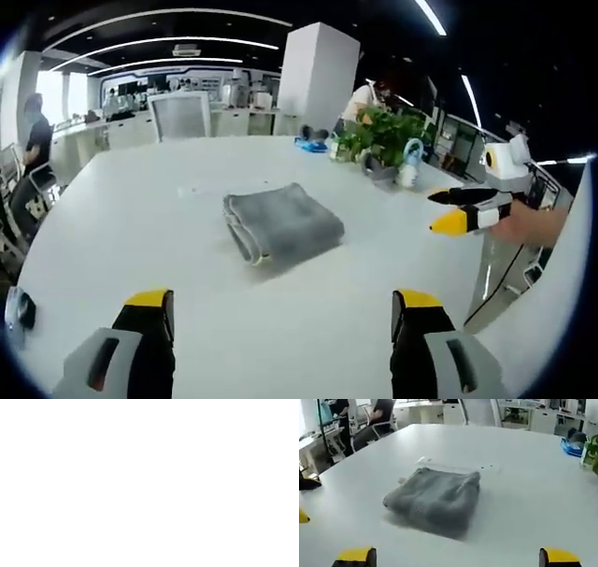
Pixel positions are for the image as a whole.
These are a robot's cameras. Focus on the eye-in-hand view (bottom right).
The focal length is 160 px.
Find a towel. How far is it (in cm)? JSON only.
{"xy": [433, 498], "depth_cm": 33.0}
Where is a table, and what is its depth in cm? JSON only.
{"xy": [519, 491], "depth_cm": 39.3}
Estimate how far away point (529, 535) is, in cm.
27.2
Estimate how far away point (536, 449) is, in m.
0.641
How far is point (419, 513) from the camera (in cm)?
30.9
